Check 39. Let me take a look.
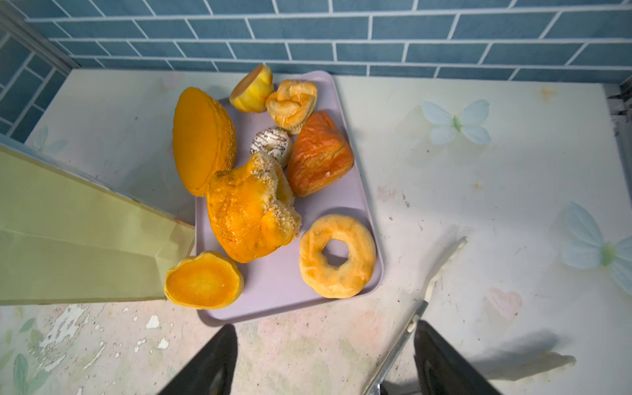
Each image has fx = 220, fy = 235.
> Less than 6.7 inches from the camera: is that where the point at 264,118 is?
No.
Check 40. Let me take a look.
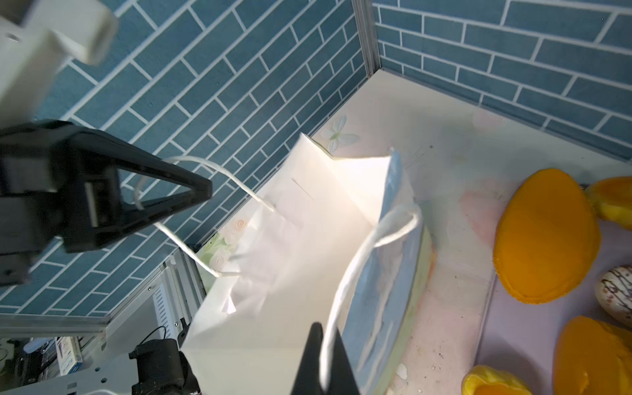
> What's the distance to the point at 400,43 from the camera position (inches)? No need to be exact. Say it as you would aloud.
Twenty-one inches.
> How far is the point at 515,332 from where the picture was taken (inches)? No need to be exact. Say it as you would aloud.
Twelve inches.
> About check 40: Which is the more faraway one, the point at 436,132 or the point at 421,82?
The point at 421,82.
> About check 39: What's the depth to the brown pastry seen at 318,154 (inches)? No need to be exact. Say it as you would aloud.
Thirteen inches.
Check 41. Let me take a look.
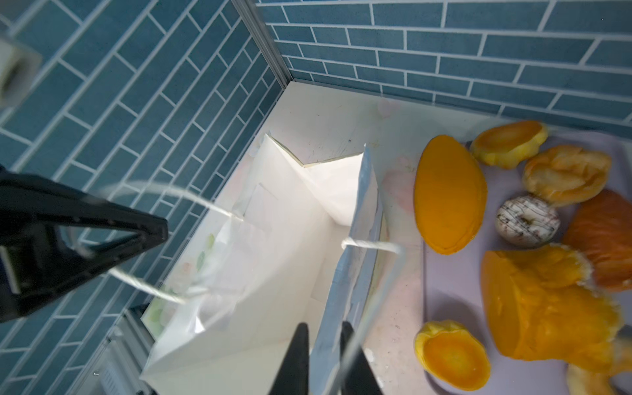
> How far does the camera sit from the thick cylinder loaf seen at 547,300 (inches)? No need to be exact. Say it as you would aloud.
Nine inches.
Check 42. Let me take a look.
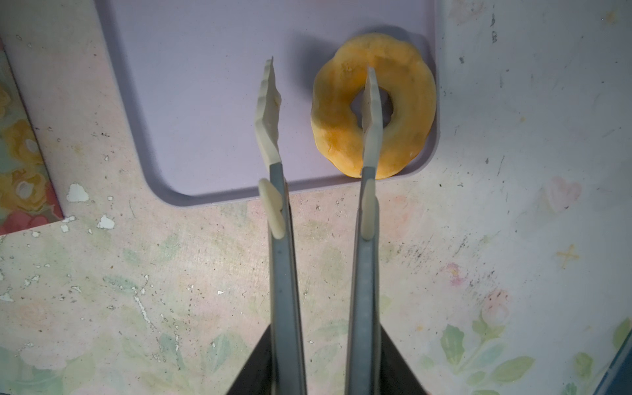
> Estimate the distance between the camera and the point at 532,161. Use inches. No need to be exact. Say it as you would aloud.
Nine inches.
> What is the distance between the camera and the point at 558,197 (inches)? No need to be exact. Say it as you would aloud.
Nine inches.
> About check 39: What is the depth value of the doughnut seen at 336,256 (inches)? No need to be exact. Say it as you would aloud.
Thirteen inches.
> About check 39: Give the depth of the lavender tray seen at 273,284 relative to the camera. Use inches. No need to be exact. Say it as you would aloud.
Thirteen inches.
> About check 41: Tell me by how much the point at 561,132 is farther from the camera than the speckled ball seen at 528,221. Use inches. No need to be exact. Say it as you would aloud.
Two inches.
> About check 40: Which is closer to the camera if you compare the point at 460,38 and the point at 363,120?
The point at 460,38.
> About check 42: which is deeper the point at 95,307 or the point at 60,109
The point at 95,307.
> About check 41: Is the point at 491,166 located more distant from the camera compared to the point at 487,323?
Yes.
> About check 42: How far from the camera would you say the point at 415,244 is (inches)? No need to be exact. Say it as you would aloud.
Nine inches.
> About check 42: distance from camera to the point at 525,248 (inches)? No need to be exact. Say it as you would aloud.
Nine inches.
